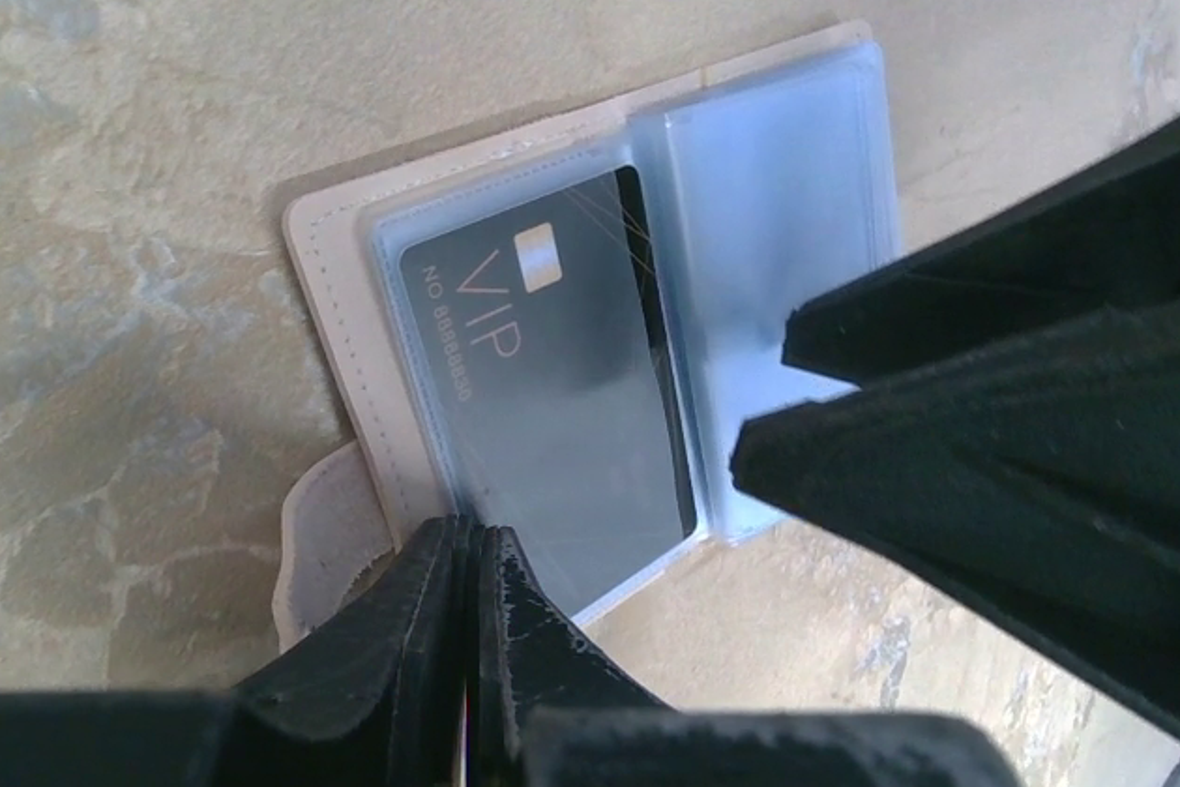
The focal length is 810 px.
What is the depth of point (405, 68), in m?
0.136
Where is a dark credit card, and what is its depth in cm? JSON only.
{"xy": [531, 287], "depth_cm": 15.1}
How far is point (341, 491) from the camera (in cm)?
14.1
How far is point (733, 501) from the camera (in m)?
0.186
